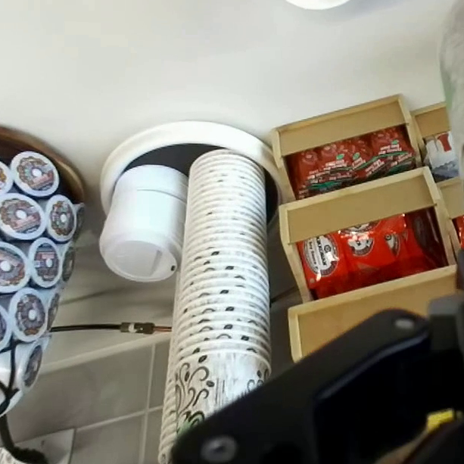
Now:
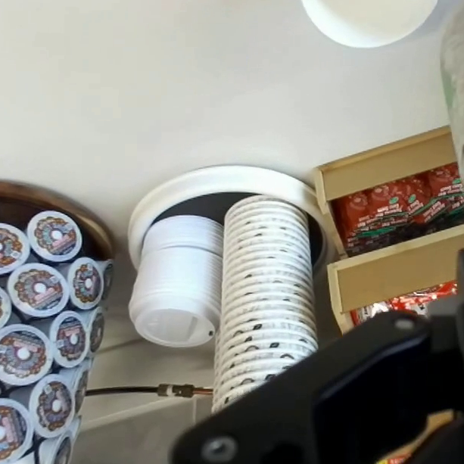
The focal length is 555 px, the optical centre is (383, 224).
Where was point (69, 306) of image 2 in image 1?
[45, 234]
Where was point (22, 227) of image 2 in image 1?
[6, 162]
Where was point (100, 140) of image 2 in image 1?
[81, 90]
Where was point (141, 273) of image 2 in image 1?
[112, 212]
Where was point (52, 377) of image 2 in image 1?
[29, 290]
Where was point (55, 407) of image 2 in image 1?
[31, 316]
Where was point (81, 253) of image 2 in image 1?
[57, 191]
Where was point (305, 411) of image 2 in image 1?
on the gripper
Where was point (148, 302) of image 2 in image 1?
[118, 235]
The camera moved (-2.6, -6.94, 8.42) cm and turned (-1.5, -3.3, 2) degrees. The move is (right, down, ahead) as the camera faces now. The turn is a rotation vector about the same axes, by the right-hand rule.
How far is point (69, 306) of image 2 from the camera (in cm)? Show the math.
In image 1: (45, 234)
Lens distortion: small
Corrected for the turn = (45, 234) rotated by (1.5, 3.3, -2) degrees = (88, 230)
Disparity in y = 230 - 306 = -76 px
Pixels from centre = 230 - 224 = 6 px
Depth = (focal length * move down - pixels from centre * move ahead) / disparity = (555 * (-6.94) - 6 * 8.42) / (-76) = (-3851.7 - 50.52) / (-76) = -3902.22 / (-76) = 51.3 cm
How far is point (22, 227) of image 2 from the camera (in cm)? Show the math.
In image 1: (6, 162)
Lens distortion: small
Corrected for the turn = (6, 162) rotated by (1.5, 3.3, -2) degrees = (48, 162)
Disparity in y = 162 - 227 = -65 px
Pixels from centre = 162 - 224 = -62 px
Depth = (focal length * move down - pixels from centre * move ahead) / disparity = (555 * (-6.94) - (-62) * 8.42) / (-65) = (-3851.7 - (-522.04)) / (-65) = -3329.66 / (-65) = 51.2 cm
